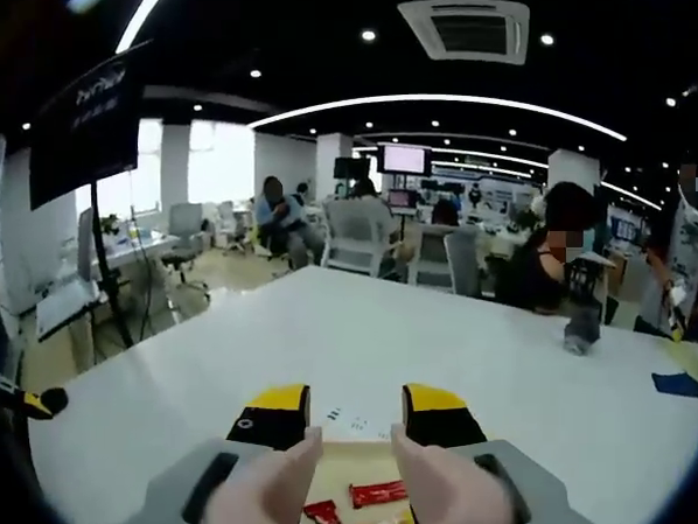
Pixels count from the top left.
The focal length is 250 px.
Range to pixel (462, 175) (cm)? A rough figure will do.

537 cm

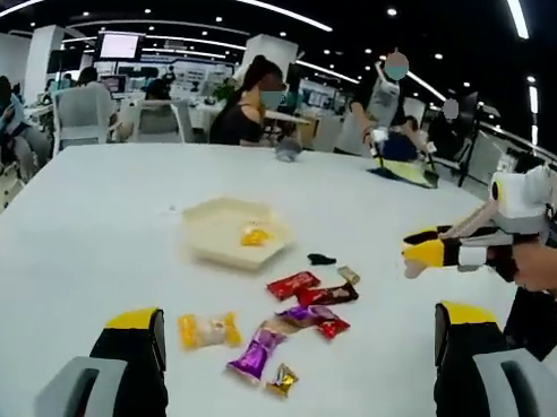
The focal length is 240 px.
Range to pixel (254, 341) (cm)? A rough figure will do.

25 cm

